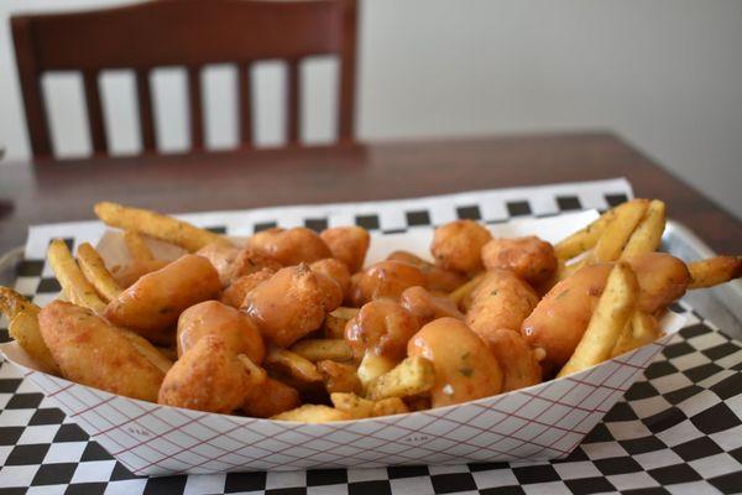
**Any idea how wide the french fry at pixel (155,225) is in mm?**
Approximately 8 mm.

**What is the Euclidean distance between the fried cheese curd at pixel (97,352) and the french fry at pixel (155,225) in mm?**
My estimate is 90 mm.

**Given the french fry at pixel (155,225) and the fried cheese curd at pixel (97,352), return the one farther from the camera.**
The more distant is the french fry.

